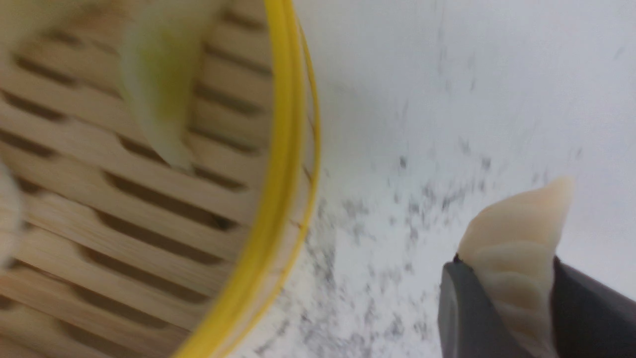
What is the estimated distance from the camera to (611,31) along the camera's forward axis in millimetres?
189

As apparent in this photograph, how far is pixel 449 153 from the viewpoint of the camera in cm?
19.3

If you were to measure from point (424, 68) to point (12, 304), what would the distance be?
0.633ft

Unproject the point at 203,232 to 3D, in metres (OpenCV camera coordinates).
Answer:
(-0.047, 0.017, 0.170)

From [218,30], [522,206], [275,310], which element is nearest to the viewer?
[522,206]

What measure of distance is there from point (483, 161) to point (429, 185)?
0.98 inches

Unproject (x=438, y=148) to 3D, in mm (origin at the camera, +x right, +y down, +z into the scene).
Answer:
(48, -17, 194)

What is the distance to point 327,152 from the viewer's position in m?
0.198

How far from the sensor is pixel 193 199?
169mm

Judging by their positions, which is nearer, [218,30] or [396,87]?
[218,30]

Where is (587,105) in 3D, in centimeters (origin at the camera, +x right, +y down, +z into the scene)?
(10.8, -3.4, 18.9)

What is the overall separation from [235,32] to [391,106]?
7.2 cm

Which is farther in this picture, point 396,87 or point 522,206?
point 396,87

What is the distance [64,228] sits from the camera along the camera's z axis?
17.5 centimetres

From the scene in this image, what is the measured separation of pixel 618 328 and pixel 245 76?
0.443 feet

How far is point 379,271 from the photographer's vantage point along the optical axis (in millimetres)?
193

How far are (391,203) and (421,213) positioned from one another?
0.013 m

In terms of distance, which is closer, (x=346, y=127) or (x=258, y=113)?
(x=258, y=113)

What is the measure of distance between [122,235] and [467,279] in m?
0.131

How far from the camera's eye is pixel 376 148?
196mm

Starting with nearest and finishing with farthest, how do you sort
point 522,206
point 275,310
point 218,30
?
point 522,206 < point 218,30 < point 275,310

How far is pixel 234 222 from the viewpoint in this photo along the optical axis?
168 millimetres

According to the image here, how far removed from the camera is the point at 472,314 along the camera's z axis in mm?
89
